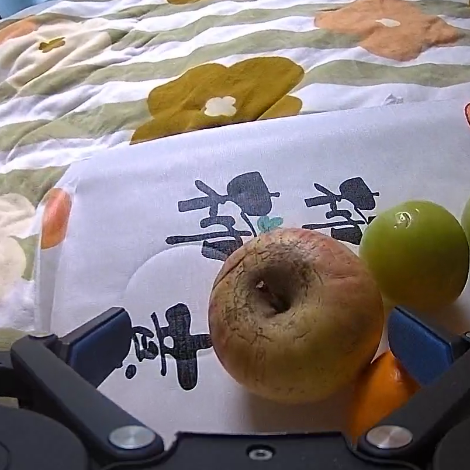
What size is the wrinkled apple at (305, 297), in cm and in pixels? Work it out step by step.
Physical span ~ 6.9 cm
Edge pixels: (246, 390), (341, 243)
Span in pixels = sqrt((341 - 246)**2 + (390 - 243)**2) = 175 px
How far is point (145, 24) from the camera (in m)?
0.893
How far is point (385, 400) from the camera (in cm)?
14.1
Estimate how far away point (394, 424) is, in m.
0.065
